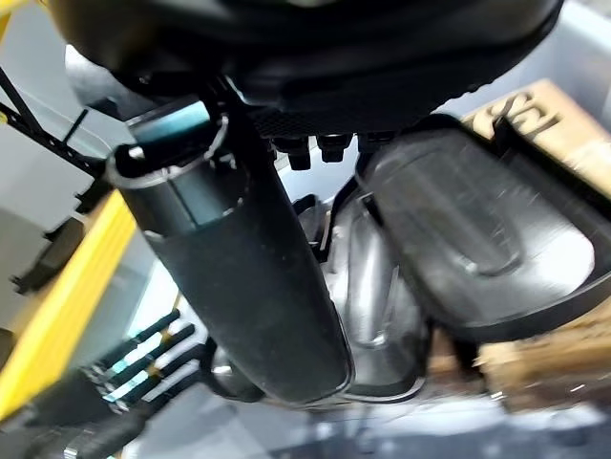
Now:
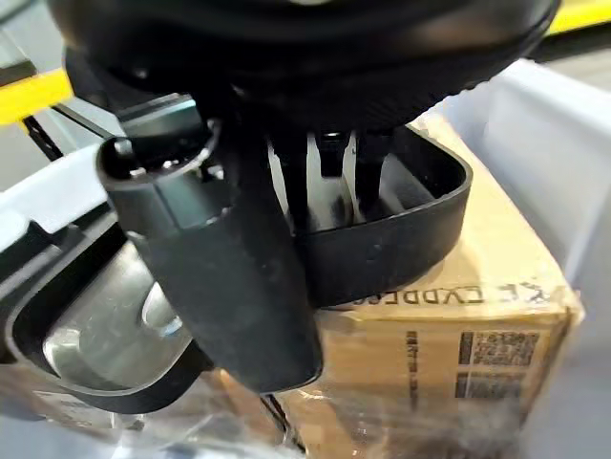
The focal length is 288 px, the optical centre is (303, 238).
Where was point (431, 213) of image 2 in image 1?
moved
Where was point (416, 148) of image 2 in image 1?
[602, 220]
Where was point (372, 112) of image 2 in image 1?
on the gripper
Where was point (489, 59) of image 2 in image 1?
on the gripper
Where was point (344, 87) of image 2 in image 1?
on the gripper
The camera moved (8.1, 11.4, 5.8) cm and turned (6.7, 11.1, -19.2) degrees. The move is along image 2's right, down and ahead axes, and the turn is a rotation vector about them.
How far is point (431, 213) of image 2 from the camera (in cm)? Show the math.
In image 1: it moved, so can't triangulate
Estimated depth ≈ 9.9 cm
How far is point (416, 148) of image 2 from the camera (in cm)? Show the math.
In image 1: (602, 220)
Lens distortion: small
With the camera's turn undone = (602, 220) rotated by (-6.7, -11.1, 19.2) degrees = (495, 331)
Shift in y = 331 − 148 = 183 px
Pixels from centre = 331 − 238 = 93 px
Depth = (focal length × move down − pixels from centre × move ahead) / shift = (288 × 11.4 − 93 × 5.8) / 183 = (3283.2 − 539.4) / 183 = 2743.8 / 183 = 15.0 cm
